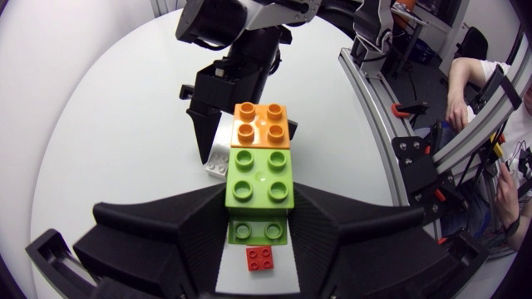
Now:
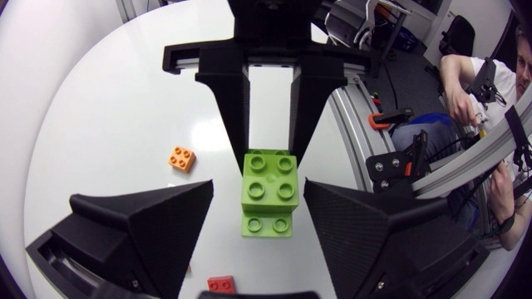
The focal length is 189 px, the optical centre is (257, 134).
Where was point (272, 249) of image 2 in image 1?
hidden
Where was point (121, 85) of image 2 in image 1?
[159, 68]
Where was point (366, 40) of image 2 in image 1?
[388, 39]
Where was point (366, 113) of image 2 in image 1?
[390, 103]
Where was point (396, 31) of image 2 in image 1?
[412, 42]
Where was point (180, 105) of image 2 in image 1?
hidden
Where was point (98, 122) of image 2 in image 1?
[133, 99]
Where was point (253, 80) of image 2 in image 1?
[288, 72]
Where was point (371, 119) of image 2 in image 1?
[393, 108]
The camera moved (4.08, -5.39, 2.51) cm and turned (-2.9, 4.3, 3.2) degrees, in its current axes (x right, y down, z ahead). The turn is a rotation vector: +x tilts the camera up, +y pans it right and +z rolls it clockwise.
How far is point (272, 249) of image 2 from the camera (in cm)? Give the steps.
Same point in image 1: hidden, so can't triangulate
Estimated depth ≈ 22.3 cm
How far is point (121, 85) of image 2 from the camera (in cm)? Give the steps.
Same point in image 1: (159, 68)
Lens distortion: too large to triangulate
Estimated depth ≈ 37.0 cm
